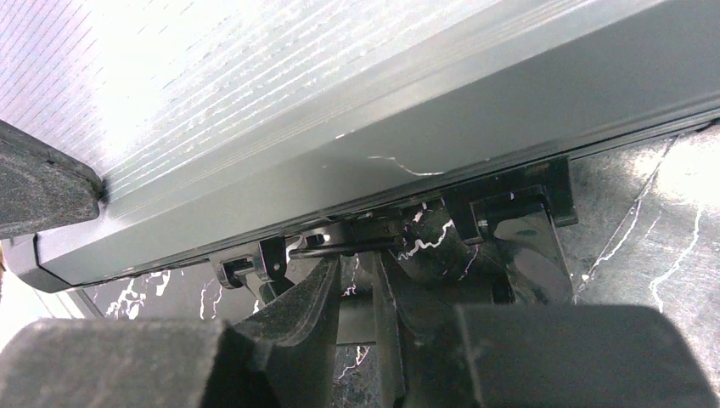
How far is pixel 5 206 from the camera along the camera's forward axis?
0.100 m

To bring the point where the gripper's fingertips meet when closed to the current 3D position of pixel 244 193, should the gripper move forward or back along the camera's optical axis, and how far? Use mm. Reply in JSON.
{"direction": "back", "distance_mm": 62}

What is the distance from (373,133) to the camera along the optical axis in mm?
67

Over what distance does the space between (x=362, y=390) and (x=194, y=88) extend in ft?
0.540

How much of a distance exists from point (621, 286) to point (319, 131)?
124 millimetres

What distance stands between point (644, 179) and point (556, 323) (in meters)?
0.124

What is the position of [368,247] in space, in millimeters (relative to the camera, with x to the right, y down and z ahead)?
(3, 14, 132)

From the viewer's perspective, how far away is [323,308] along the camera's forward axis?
100 mm

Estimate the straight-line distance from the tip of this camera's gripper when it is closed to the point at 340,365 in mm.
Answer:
82

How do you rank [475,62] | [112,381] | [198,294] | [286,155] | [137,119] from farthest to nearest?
[198,294]
[137,119]
[286,155]
[475,62]
[112,381]

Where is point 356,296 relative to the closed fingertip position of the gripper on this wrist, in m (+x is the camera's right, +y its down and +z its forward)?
(0.000, 0.021, 0.019)

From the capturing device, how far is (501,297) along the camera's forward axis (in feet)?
0.433

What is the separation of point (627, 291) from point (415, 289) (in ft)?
0.284

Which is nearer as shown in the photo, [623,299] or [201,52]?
[201,52]

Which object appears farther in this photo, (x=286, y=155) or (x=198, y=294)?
(x=198, y=294)

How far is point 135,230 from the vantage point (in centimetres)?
11.2

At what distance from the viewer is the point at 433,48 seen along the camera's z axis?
0.059 metres

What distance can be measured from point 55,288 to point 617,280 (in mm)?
232

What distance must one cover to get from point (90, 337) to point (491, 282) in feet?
0.417

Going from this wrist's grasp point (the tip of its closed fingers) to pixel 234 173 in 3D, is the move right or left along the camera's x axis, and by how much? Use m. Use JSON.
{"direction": "left", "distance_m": 0.027}

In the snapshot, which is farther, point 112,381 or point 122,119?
point 122,119

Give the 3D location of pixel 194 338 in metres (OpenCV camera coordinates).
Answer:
(-0.018, 0.014, 0.039)

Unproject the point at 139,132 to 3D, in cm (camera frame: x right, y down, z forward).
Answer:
(-6.4, -2.2, 10.6)

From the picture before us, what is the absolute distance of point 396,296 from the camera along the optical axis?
0.096m

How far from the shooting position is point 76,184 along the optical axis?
0.366 feet

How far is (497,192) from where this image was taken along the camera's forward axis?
10.7 cm

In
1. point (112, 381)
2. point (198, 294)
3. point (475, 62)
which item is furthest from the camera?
point (198, 294)
